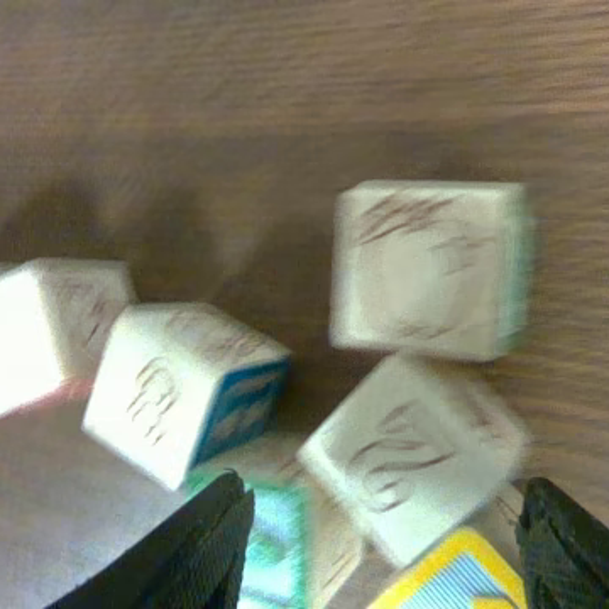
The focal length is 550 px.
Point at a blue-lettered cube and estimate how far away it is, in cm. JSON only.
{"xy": [192, 373], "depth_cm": 11.6}
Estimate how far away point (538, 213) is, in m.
0.121
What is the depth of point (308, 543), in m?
0.111
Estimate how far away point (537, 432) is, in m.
0.122
